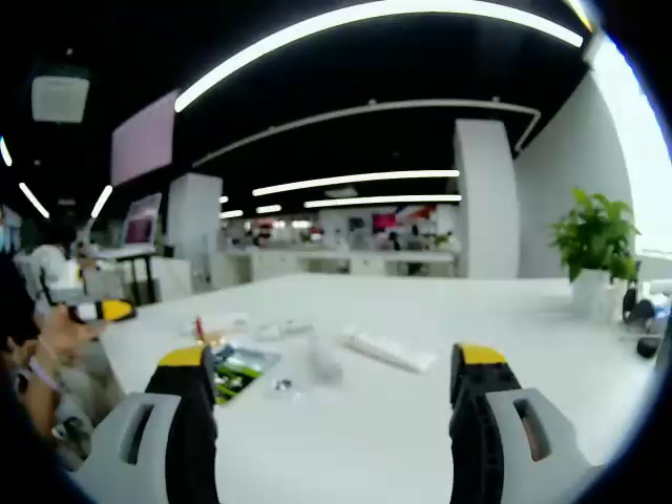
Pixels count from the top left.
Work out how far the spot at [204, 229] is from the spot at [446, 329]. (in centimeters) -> 482.2 centimeters
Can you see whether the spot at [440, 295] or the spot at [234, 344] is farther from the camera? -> The spot at [440, 295]
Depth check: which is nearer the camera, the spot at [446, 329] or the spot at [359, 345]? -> The spot at [359, 345]
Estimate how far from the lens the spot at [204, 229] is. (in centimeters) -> 416.1 centimeters
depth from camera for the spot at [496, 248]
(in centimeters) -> 217.7 centimeters
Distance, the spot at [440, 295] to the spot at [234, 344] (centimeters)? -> 67.8 centimeters
